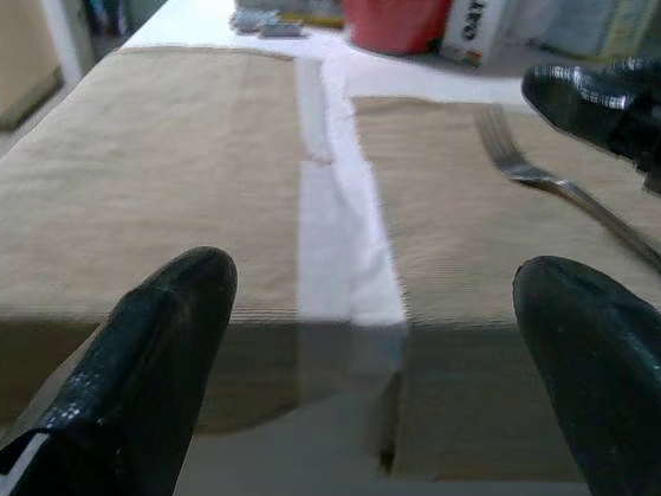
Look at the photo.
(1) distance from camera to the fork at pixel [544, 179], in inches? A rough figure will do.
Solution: 11 in
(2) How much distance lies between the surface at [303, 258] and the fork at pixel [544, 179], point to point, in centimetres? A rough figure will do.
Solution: 17 cm
